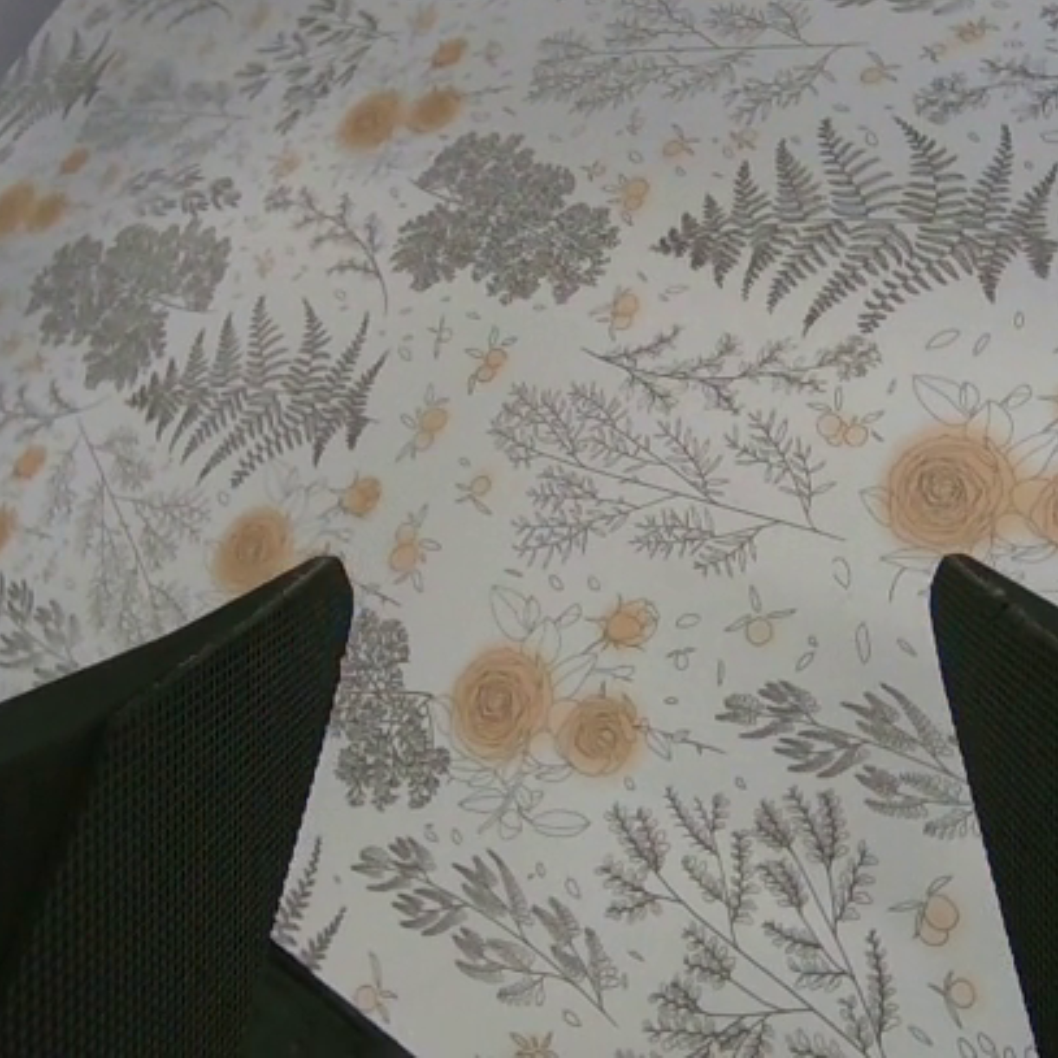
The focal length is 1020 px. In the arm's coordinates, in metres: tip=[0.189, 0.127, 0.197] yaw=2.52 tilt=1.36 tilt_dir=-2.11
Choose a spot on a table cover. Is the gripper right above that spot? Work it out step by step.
Table cover: pixel (651, 227)
Where the gripper would land: (886, 777)
Error right in the picture ≈ -0.073 m
Error up in the picture ≈ 0.228 m
Picture right, in the arm's axes = (cos(yaw), sin(yaw)) = (cos(2.52), sin(2.52)) = (-0.813, 0.582)
Picture up, in the arm's axes = (-sin(yaw), cos(yaw)) = (-0.582, -0.813)
Move = error right × picture right + error up × picture up = -0.073 × (-0.813, 0.582) + 0.228 × (-0.582, -0.813) = (-0.073, -0.228) m
Target = tip + move = (0.189, 0.127) + (-0.073, -0.228) = (0.116, -0.101) m
Length of the move = √((-0.073)² + (-0.228)²) = 0.239 m
Lined up (within 0.02 m)? 0.239 ≥ 0.02, so no
